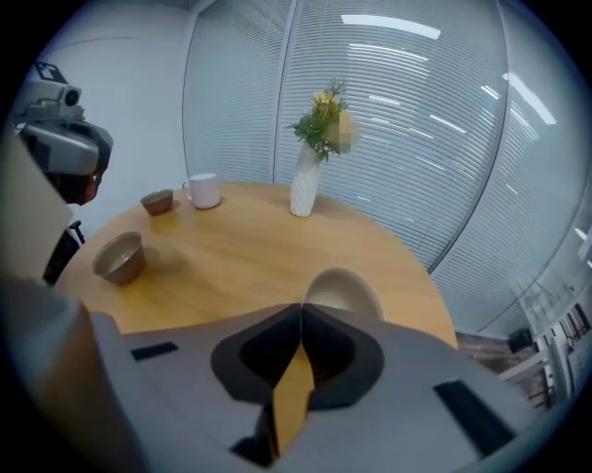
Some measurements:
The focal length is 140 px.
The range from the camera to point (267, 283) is 8.0 inches.
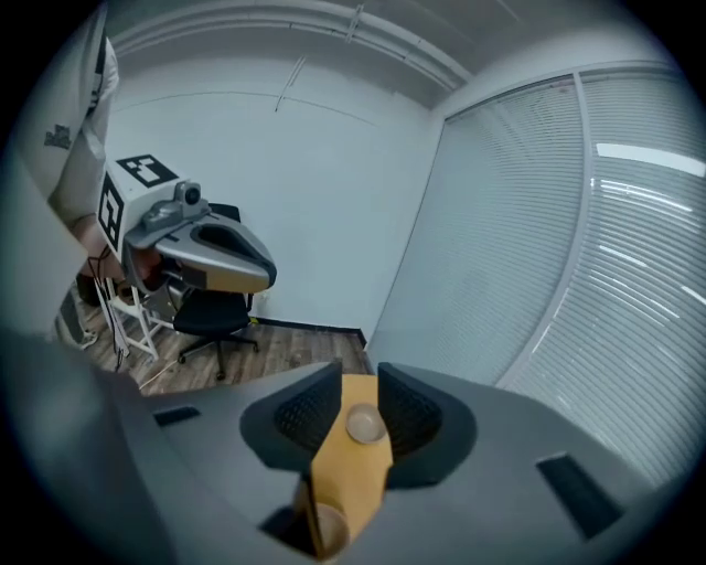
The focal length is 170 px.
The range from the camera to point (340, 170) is 46.6 inches.
